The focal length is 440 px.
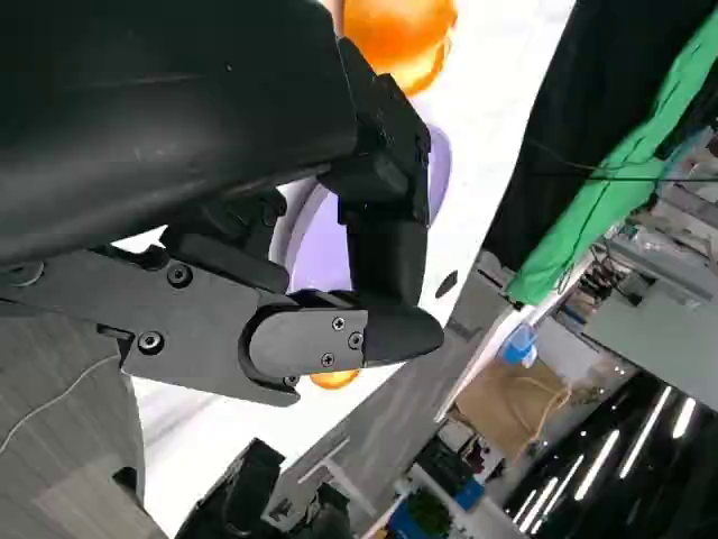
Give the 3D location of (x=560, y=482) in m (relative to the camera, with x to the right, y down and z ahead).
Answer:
(2.107, 2.285, 4.722)

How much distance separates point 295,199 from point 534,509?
539.2 centimetres

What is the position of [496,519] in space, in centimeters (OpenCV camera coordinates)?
(140.4, 265.9, 467.7)

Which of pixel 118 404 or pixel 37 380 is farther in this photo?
pixel 118 404

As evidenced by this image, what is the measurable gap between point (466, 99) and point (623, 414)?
5.472m

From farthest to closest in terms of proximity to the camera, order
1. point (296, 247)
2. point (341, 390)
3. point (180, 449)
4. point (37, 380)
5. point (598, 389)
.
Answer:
point (598, 389)
point (37, 380)
point (341, 390)
point (180, 449)
point (296, 247)

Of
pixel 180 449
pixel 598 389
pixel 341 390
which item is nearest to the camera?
pixel 180 449

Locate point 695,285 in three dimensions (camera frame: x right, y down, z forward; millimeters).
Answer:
(917, 41, 1215)

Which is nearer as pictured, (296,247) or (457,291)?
(296,247)

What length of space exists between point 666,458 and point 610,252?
12.236 ft

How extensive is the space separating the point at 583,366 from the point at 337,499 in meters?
5.775

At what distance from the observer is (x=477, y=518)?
471.9 centimetres

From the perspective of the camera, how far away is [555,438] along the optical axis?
16.834 feet

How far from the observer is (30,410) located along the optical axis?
1.085 metres

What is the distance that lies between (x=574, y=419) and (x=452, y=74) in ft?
18.947

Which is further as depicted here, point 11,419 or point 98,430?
point 98,430

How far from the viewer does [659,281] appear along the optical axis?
127.1cm

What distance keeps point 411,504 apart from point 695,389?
4540mm

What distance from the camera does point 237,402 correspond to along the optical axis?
0.422 meters

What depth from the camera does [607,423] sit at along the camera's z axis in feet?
16.007

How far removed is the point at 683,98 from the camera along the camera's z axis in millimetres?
707

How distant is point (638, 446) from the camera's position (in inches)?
166.49

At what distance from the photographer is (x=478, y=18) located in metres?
0.346
